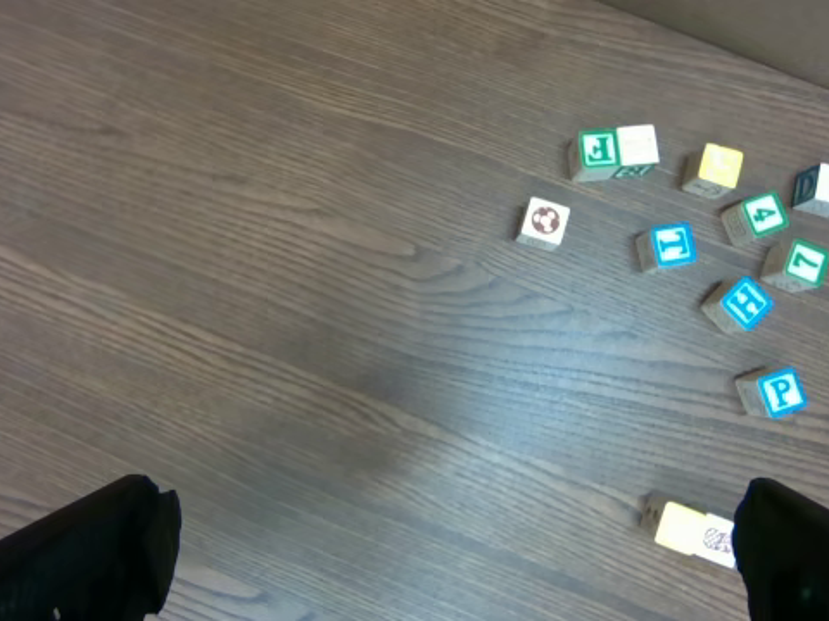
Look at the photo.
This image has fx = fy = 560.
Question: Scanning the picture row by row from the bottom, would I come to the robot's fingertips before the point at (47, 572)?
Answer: no

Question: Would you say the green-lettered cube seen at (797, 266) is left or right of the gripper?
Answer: right

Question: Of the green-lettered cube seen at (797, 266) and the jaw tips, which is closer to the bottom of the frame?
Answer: the jaw tips

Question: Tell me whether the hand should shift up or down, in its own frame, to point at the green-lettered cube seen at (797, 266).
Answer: down

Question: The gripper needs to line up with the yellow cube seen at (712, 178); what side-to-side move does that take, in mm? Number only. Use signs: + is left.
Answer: -213

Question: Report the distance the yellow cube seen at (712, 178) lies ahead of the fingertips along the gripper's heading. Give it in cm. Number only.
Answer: 36.0

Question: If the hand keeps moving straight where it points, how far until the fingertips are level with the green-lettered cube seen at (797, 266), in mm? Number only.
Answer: 326

